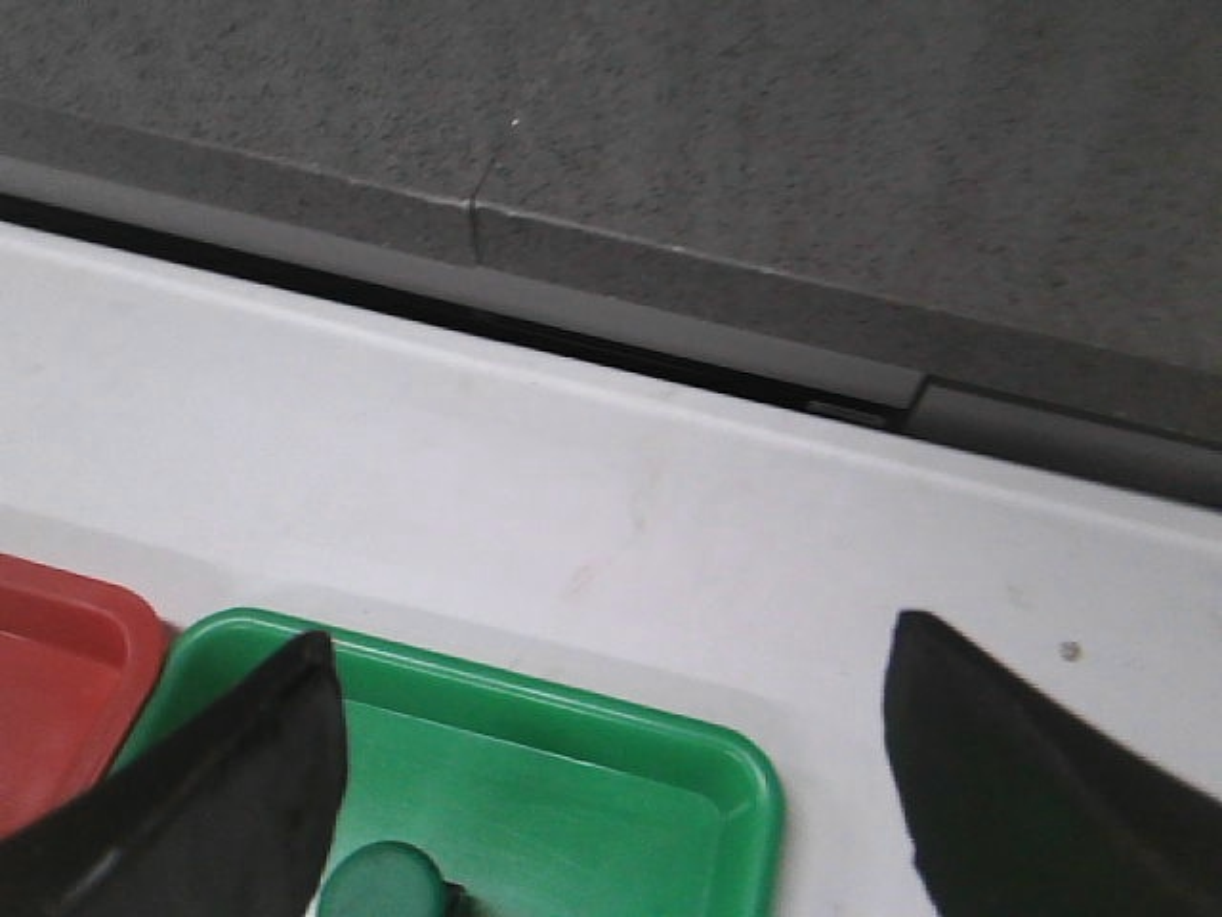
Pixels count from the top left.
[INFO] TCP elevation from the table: 272 mm
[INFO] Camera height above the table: 386 mm
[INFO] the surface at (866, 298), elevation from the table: 95 mm
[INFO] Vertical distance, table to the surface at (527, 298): 26 mm
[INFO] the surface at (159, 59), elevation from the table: 99 mm
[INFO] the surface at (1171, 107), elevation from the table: 100 mm
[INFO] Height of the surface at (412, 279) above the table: 20 mm
